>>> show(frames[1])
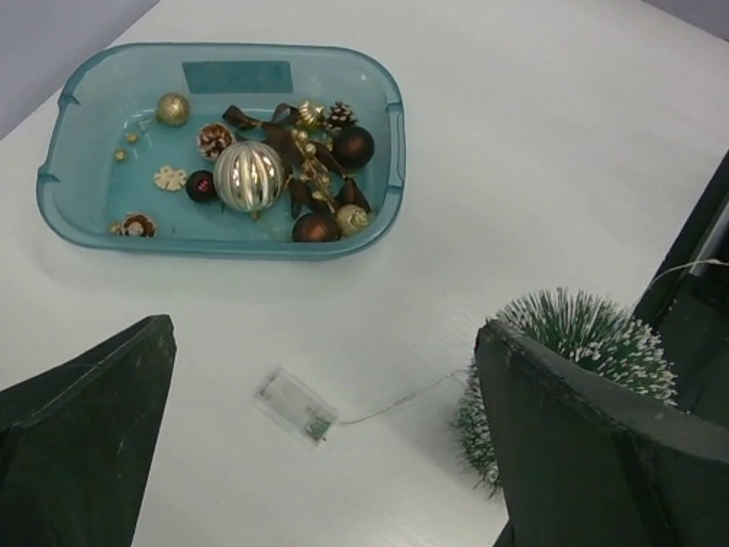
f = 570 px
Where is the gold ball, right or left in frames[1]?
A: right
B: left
B
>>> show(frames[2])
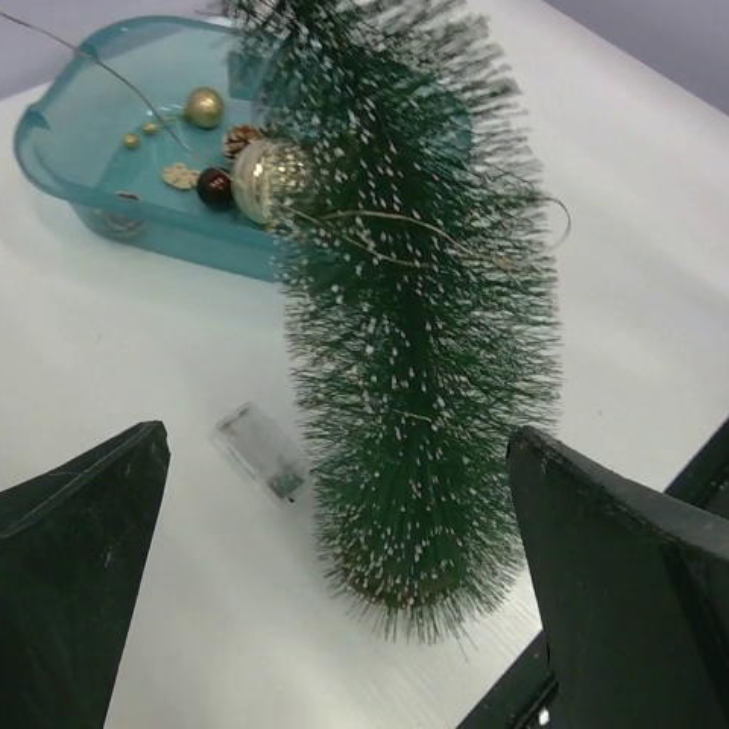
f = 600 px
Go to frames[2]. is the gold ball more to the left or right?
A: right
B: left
B
